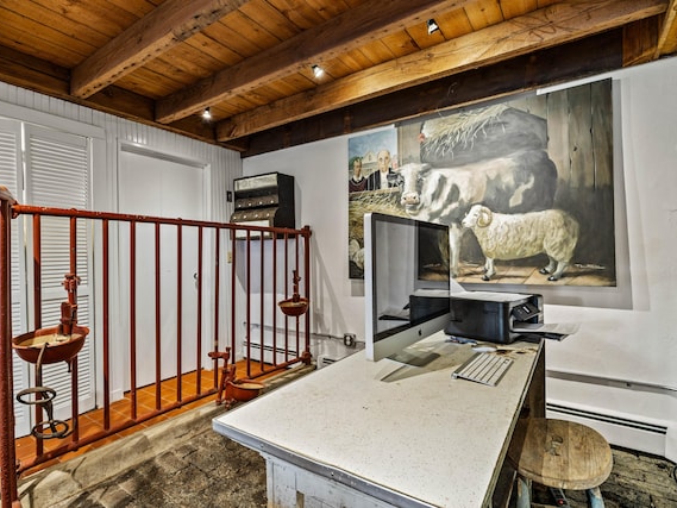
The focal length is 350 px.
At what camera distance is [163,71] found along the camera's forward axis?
2.57 m

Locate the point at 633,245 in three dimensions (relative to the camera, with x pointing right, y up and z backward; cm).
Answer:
(163, 5, -183)

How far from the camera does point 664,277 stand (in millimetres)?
1765

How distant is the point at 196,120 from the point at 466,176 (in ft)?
8.41

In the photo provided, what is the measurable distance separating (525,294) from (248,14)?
222 centimetres

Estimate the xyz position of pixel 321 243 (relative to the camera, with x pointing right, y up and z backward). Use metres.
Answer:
(-0.14, 0.10, -3.15)

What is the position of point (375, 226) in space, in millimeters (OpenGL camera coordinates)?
(120, 88, -1105)

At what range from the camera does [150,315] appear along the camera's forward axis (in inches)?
128

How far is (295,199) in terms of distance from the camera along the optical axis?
3299 millimetres

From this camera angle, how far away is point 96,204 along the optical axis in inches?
109

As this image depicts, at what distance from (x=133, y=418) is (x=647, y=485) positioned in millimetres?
2537

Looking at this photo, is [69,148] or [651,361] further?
[69,148]

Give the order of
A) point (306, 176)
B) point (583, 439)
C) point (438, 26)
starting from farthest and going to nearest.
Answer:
1. point (306, 176)
2. point (438, 26)
3. point (583, 439)

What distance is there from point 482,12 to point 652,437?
2.47 meters

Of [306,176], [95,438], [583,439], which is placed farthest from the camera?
[306,176]

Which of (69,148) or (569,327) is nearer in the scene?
(569,327)

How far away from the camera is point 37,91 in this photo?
2489 mm

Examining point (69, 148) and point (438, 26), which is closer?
point (438, 26)

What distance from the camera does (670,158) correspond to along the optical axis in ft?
5.71

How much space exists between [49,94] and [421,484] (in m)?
3.29

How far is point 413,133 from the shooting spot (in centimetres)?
256

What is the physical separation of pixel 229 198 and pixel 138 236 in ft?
3.04

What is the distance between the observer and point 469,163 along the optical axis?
2.31 meters
